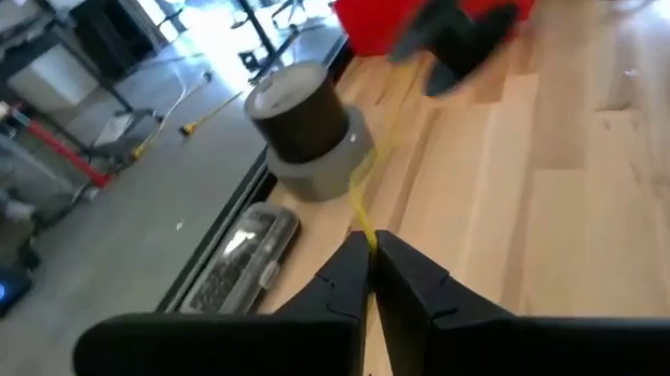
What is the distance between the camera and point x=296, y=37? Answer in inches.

It's 128.3 in away.

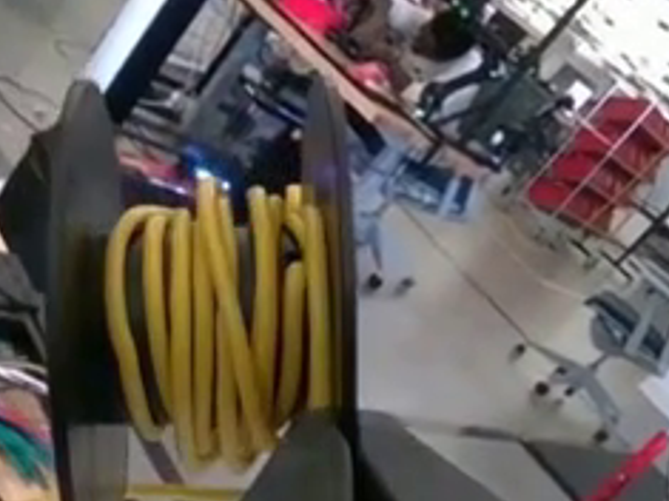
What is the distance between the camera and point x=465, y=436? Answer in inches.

It's 133.0 in away.

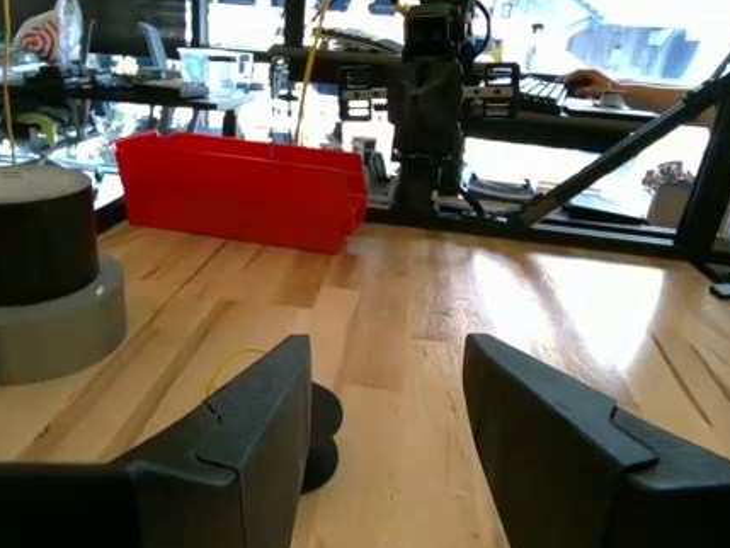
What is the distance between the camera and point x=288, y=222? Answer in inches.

It's 25.1 in away.

